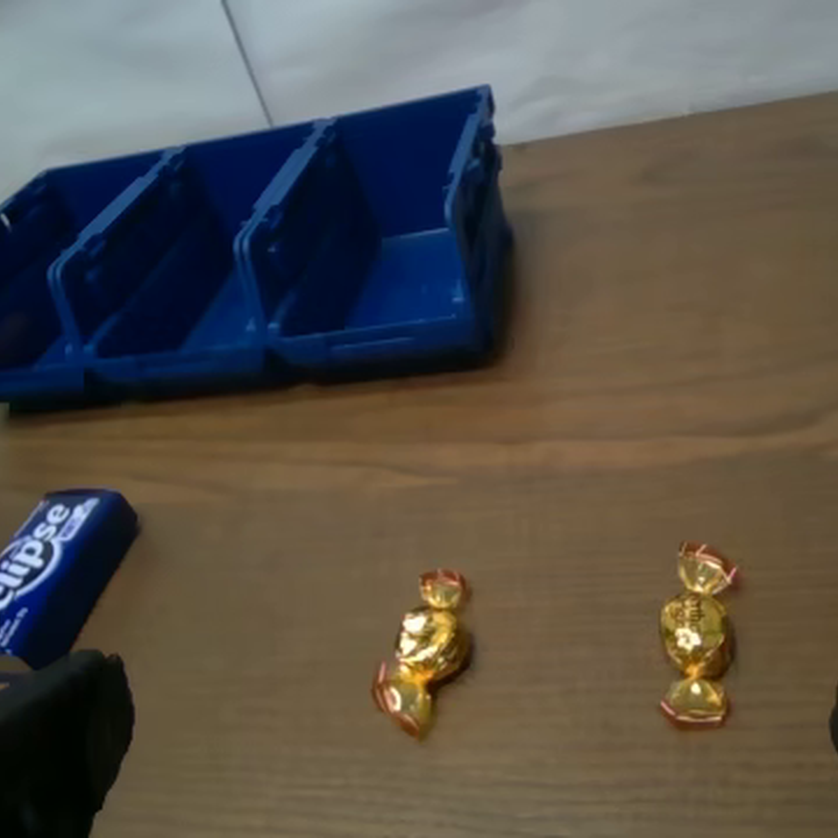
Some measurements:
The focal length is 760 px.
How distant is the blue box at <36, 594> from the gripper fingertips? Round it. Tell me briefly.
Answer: Something like 0.25 meters.
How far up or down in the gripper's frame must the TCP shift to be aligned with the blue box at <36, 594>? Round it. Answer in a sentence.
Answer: In the gripper's frame, the vertical correction needed to align with the blue box at <36, 594> is 0.11 meters down.
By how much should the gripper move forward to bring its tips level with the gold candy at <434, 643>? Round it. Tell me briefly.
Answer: 0.11 meters from the fingertips.
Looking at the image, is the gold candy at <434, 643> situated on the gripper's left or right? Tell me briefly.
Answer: Left for the gold candy at <434, 643>.
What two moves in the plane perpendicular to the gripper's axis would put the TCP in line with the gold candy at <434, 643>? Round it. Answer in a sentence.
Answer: The gripper should go 0.02 meters left and 0.10 meters down.
